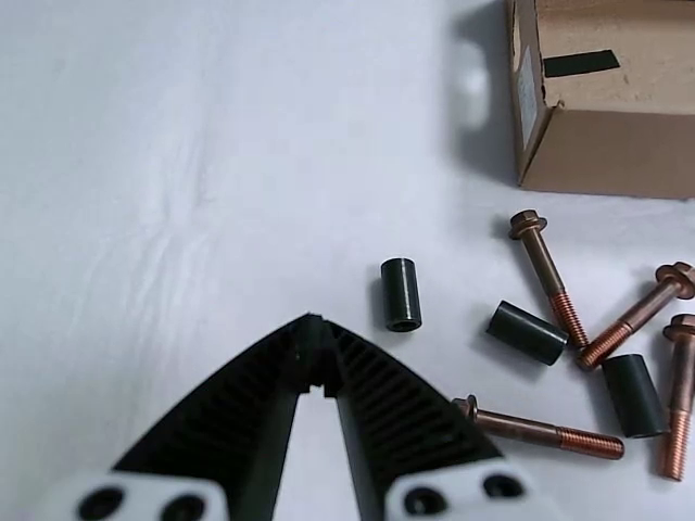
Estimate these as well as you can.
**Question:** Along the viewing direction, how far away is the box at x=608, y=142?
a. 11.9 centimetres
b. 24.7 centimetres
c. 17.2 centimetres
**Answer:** b.

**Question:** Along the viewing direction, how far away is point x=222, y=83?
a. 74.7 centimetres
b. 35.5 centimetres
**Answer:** b.

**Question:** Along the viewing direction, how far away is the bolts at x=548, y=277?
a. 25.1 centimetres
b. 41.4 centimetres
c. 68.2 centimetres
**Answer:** a.

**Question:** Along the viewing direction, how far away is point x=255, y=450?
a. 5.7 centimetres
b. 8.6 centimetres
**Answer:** b.

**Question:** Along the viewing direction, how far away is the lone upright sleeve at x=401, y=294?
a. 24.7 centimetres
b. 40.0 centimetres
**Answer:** a.

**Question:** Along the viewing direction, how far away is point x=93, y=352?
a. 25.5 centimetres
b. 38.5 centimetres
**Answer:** a.

